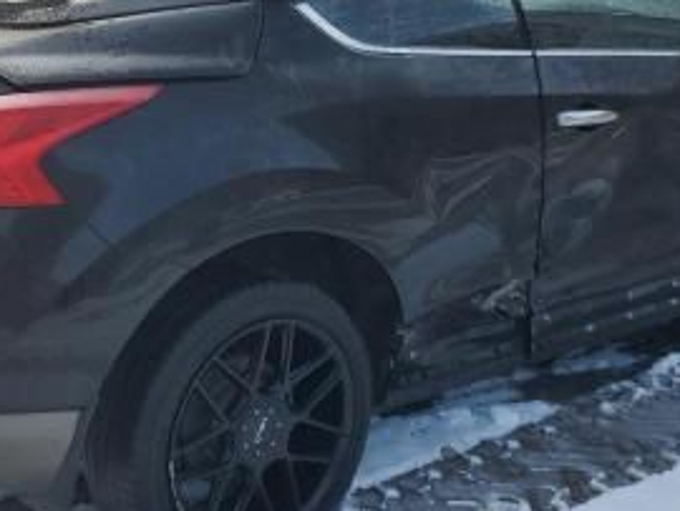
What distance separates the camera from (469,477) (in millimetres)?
3602

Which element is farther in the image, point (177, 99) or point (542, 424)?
point (542, 424)

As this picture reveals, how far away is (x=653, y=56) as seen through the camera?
3.95 m

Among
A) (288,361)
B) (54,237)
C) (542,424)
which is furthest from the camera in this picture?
(542,424)

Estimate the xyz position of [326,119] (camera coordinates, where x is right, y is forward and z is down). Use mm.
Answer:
(-34, 3061, -328)

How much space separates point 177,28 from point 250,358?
800 millimetres

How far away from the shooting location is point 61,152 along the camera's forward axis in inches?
104

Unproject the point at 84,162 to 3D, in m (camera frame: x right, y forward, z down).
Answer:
(-0.54, 2.65, -0.20)

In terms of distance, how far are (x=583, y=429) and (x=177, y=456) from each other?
1.49m

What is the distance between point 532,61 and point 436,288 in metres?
0.72

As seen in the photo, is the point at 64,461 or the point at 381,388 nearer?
the point at 64,461

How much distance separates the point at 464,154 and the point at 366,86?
0.36 m

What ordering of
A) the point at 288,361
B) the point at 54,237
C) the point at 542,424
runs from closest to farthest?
the point at 54,237, the point at 288,361, the point at 542,424

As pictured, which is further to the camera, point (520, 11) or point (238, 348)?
point (520, 11)

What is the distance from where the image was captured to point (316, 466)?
10.6 feet

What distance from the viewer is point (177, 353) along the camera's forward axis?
2.84 m

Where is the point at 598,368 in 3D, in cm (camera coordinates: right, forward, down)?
(90, 447, 40)

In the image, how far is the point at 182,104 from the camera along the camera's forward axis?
282 cm

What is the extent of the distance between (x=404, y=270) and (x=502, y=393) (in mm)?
1105

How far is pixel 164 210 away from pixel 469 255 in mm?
995

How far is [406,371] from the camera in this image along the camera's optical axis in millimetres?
3426

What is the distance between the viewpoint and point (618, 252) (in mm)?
3859

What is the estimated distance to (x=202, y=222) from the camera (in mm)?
2801
